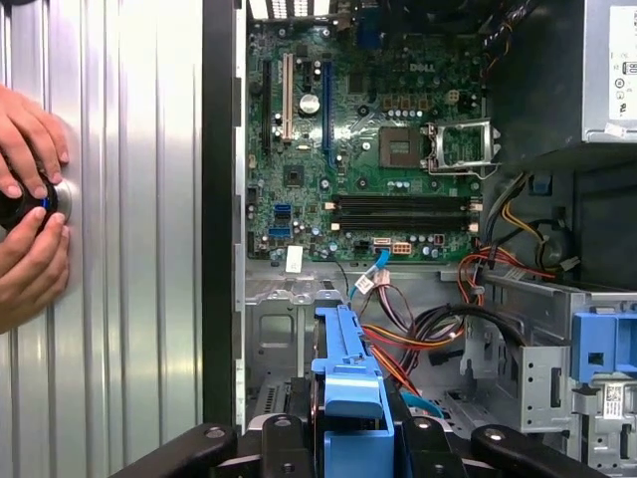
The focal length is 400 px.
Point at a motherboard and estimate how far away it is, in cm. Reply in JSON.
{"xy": [343, 105], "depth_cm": 40.6}
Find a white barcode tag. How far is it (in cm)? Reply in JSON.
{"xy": [613, 390], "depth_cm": 27.1}
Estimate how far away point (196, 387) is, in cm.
42.7
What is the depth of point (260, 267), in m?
0.41
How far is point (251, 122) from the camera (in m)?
0.40
